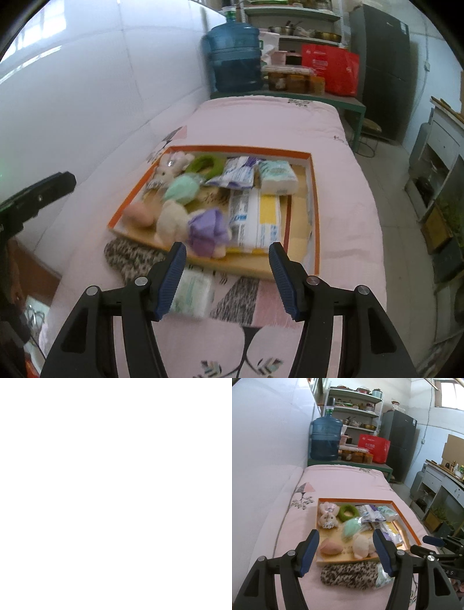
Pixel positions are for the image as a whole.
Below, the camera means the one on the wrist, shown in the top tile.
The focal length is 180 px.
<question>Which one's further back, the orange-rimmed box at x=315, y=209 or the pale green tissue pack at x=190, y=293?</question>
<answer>the orange-rimmed box</answer>
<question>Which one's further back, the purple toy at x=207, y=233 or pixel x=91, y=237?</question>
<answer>pixel x=91, y=237</answer>
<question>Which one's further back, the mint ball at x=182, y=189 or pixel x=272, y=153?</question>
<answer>pixel x=272, y=153</answer>
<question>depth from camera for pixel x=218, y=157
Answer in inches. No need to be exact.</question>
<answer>14 in</answer>
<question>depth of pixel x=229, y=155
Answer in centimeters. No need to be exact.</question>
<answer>35 cm</answer>
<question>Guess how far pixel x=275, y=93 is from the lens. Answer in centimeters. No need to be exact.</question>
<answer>73 cm</answer>
